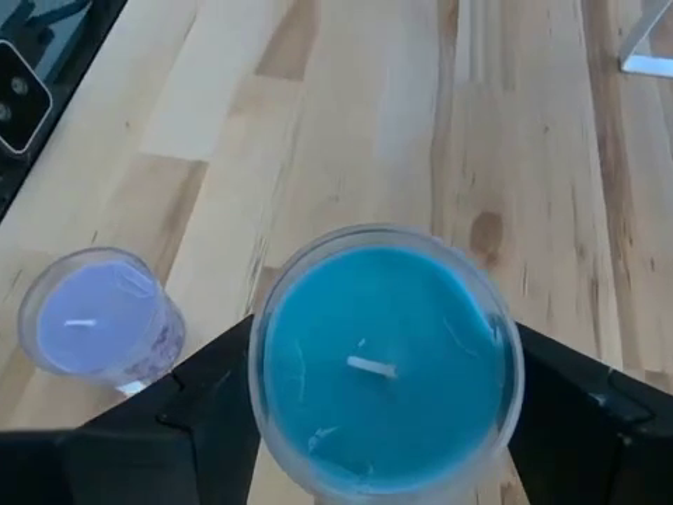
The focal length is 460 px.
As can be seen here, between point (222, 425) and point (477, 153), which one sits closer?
point (222, 425)

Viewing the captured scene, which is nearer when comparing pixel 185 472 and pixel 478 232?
pixel 185 472

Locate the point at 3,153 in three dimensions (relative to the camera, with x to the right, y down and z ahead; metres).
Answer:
(-0.171, -0.051, 0.231)

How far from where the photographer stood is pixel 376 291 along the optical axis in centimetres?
8.6

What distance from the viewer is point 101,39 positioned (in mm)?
297

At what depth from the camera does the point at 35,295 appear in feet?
0.607

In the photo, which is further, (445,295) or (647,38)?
(647,38)

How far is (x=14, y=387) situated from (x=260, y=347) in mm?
176

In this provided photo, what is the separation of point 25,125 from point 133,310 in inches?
5.39

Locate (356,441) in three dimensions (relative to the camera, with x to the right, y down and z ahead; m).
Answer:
(0.004, 0.034, 0.081)

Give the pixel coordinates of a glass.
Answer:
[380, 365]

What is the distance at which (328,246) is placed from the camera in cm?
9.0

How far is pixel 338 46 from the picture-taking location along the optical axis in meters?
0.299

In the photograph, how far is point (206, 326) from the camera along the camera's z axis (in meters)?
0.213

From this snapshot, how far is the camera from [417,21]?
31.2cm

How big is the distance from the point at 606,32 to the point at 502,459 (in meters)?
0.295

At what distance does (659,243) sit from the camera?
240mm

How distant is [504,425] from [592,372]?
0.018 m
